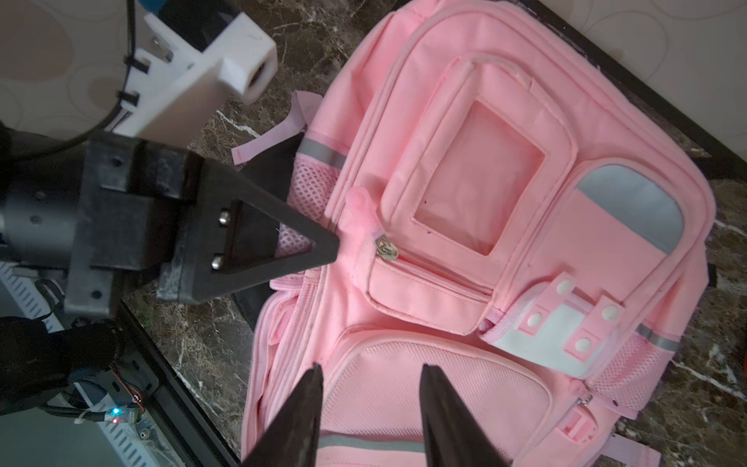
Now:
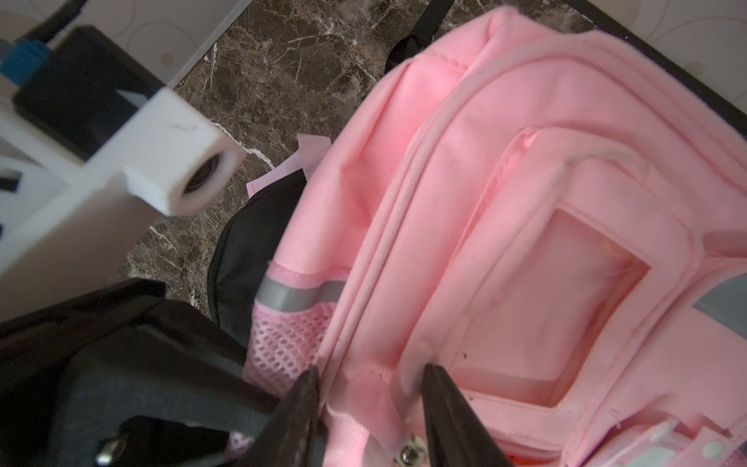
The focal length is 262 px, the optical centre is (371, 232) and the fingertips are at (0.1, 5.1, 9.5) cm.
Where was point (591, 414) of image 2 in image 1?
[514, 267]
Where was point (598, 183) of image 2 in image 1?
[499, 85]
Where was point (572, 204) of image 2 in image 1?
[485, 99]
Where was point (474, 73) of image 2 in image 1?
[429, 19]
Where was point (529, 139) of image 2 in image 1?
[461, 60]
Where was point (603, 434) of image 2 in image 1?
[524, 285]
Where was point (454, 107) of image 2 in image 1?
[417, 37]
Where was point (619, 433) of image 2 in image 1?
[535, 284]
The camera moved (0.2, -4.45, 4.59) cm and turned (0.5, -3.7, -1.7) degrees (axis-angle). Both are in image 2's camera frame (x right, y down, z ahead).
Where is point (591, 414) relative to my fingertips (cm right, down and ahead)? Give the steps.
Match in image 1: (514, 267)
Lens distortion: small
With the camera's turn undone = (514, 267) rotated by (-0.5, 3.7, 1.7) degrees = (536, 275)
Disparity in y = 275 - 414 = -139 px
Pixels from centre = 275 - 232 = 43 px
Depth = (focal length × move down - pixels from centre × move ahead) / disparity = (262 × (-4.45) - 43 × 4.59) / (-139) = (-1165.9 - 197.37) / (-139) = -1363.27 / (-139) = 9.8 cm
Right of the camera ≈ 8.2 cm
Down from the camera ≈ 6.4 cm
Offset = (right, down, depth) - fingertips = (8.2, 6.4, 9.8) - (0.1, 5.1, 9.5) = (8.1, 1.3, 0.3) cm
Is that point where the fingertips would close? no
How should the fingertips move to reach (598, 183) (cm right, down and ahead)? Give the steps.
Match in image 1: (499, 85)
Lens distortion: small, but non-square pixels can throw off triangulation
Depth ≈ 8.5 cm
Right of the camera = (x - centre x) × depth / focal length = (598 - 371) × 8.5 / 262 = 7.4 cm
Down from the camera = (y - centre y) × depth / focal length = (183 - 232) × 8.5 / 262 = -1.6 cm
Offset = (right, down, depth) - fingertips = (7.4, -1.6, 8.5) - (0.1, 5.1, 9.5) = (7.3, -6.7, -1.0) cm
Is that point where the fingertips would close? no
